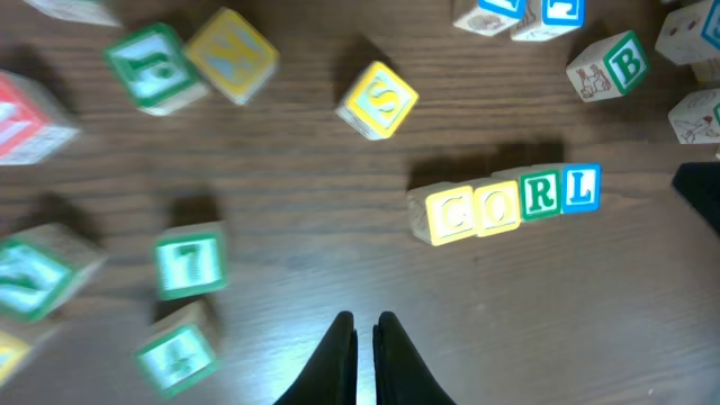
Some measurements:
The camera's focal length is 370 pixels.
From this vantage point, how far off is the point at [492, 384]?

roughly 27.2 cm

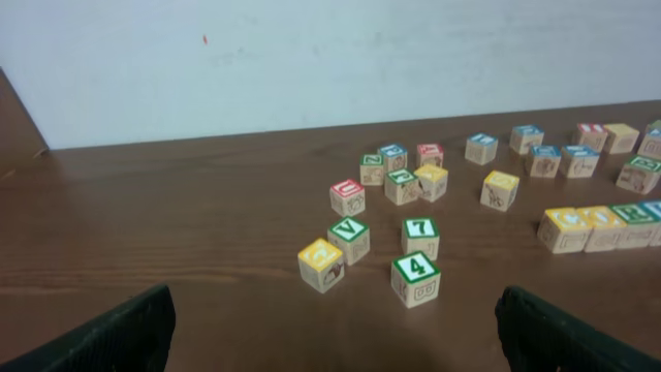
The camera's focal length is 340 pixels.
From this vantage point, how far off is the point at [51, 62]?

roughly 55.0 cm

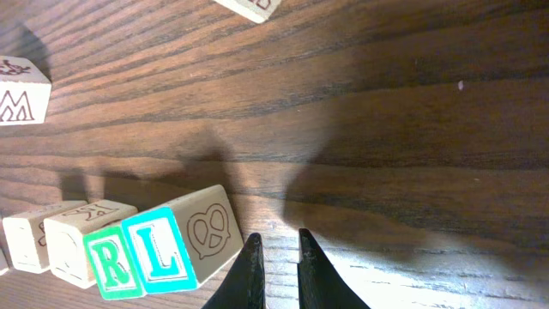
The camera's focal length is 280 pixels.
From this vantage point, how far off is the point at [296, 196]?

roughly 10.6 cm

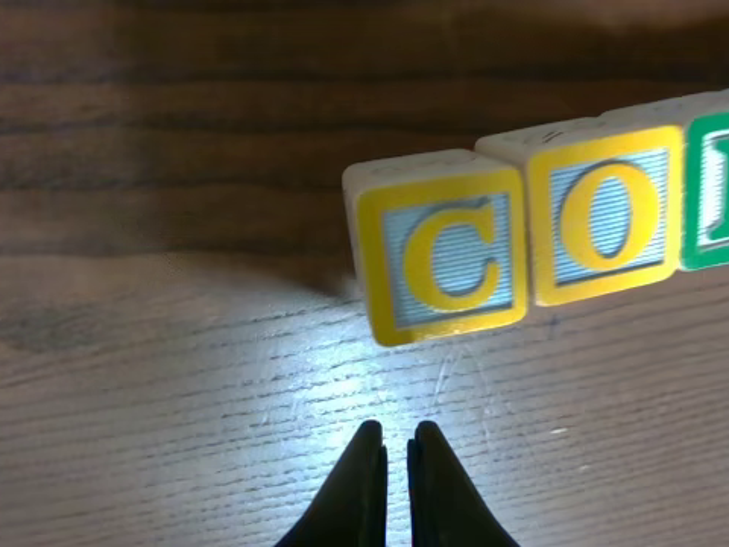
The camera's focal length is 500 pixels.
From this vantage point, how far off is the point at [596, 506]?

roughly 15.2 cm

